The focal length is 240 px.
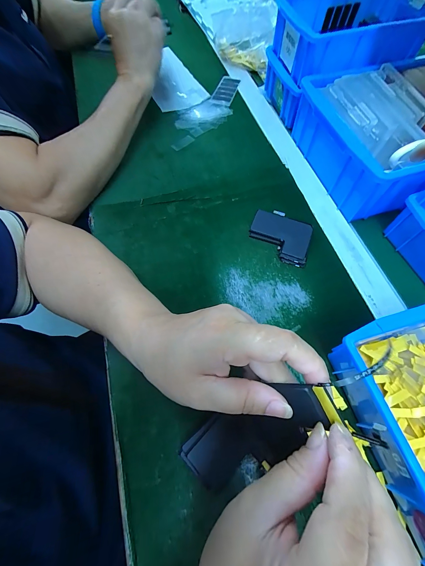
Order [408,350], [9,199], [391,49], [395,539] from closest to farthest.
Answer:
[395,539] → [408,350] → [9,199] → [391,49]

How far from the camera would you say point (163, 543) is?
0.645ft

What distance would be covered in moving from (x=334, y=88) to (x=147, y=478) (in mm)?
517

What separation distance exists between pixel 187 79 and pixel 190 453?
24.55 inches

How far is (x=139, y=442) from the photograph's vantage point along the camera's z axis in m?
0.23

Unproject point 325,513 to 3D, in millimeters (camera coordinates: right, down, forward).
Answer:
(45, 93, 98)

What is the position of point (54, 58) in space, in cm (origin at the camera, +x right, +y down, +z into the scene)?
(-29.1, -41.3, 44.5)

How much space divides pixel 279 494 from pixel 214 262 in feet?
0.76

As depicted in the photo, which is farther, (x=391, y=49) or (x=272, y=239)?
(x=391, y=49)

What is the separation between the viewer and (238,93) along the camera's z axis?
1.533 feet

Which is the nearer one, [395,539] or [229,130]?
[395,539]

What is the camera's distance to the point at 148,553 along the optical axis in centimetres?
19.3

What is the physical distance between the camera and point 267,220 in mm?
322

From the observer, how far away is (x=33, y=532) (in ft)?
0.56

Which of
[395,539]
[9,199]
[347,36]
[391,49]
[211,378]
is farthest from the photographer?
[391,49]

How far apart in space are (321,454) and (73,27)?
0.82 m

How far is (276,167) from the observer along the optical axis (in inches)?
14.84

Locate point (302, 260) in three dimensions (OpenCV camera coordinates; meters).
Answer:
(0.111, -0.028, 0.298)

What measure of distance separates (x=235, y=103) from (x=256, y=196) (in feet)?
0.80

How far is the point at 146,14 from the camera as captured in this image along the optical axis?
34.4cm

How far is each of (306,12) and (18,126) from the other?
0.47m

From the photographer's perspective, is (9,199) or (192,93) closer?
(9,199)

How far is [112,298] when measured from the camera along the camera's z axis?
0.20 m
